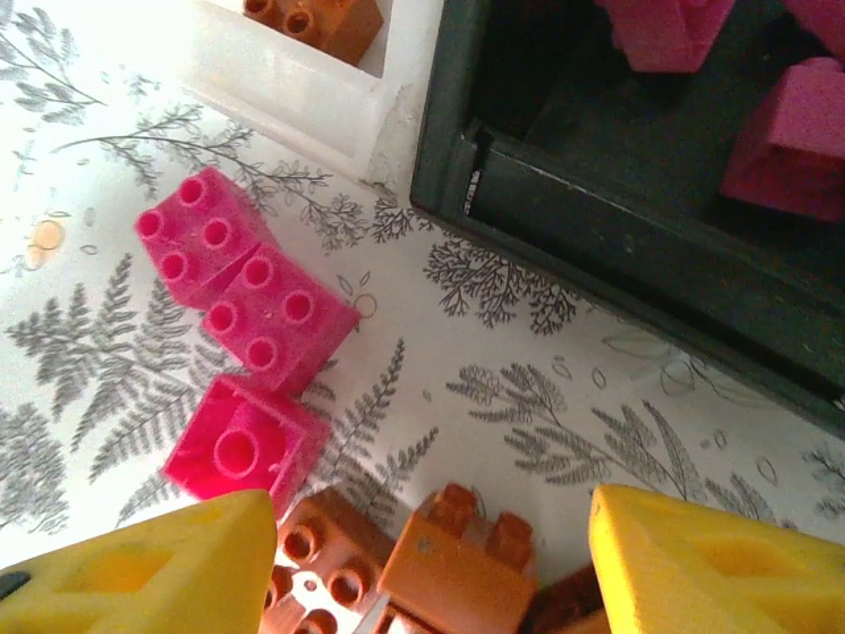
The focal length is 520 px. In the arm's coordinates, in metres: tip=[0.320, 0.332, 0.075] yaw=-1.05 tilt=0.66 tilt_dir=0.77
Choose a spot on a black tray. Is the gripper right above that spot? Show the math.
Black tray: pixel (605, 181)
Spot straight below the gripper: (462, 485)
Gap right in the picture: about 0.036 m
Gap up in the picture: about 0.066 m
Picture right, in the arm's axes = (cos(yaw), sin(yaw)) = (cos(-1.05), sin(-1.05)) = (0.498, -0.867)
Picture up, in the arm's axes = (-sin(yaw), cos(yaw)) = (0.867, 0.498)
Move = gap right * picture right + gap up * picture up = 0.036 * (0.498, -0.867) + 0.066 * (0.867, 0.498) = (0.075, 0.002) m
Target = tip + move = (0.320, 0.332) + (0.075, 0.002) = (0.395, 0.334) m
Distance to move = sqrt(0.075^2 + 0.002^2) = 0.075 m
Lined up (within 0.02 m)? 0.075 >= 0.02, so no
